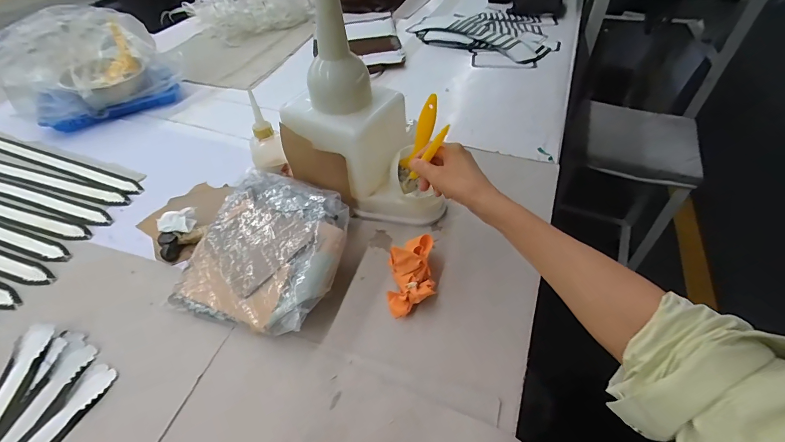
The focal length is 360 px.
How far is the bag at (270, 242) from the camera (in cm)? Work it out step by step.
Edge pixels: (288, 177), (239, 323)
Physical size ≈ 21.7 cm
Size in pixels = √((288 − 239)² + (323 − 177)²) = 154 px
Depth = focal length × physical size / size in pixels = 360 × 21.7 / 154 = 50.7 cm
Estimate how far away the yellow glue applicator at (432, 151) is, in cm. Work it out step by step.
Edge pixels: (448, 124), (412, 179)
Physical size ≈ 8.5 cm
Size in pixels = √((448 − 412)² + (179 − 124)²) = 66 px
Depth = focal length × physical size / size in pixels = 360 × 8.5 / 66 = 46.4 cm
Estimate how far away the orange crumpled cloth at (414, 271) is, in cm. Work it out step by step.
Edge pixels: (428, 234), (395, 318)
Physical size ≈ 11.8 cm
Size in pixels = √((428 − 395)² + (318 − 234)²) = 90 px
Depth = focal length × physical size / size in pixels = 360 × 11.8 / 90 = 47.2 cm
